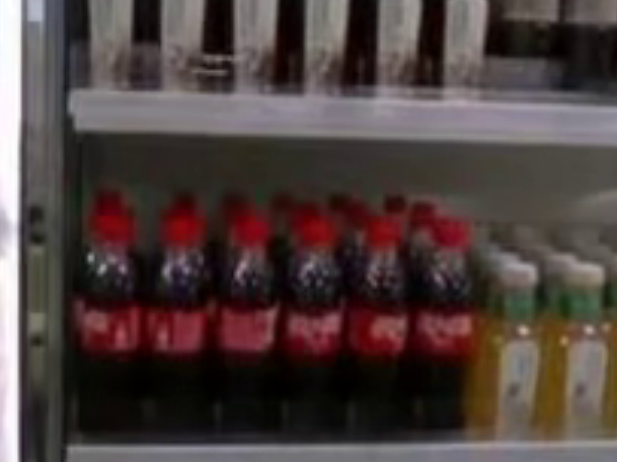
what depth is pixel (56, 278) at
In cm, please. 96.6 cm
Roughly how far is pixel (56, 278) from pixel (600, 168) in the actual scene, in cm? 83.4 cm
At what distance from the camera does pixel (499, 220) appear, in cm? 144.8 cm
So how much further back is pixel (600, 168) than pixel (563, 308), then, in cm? 36.8 cm
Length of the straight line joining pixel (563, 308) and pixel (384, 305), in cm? 19.9 cm
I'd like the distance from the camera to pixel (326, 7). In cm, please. 106.6 cm
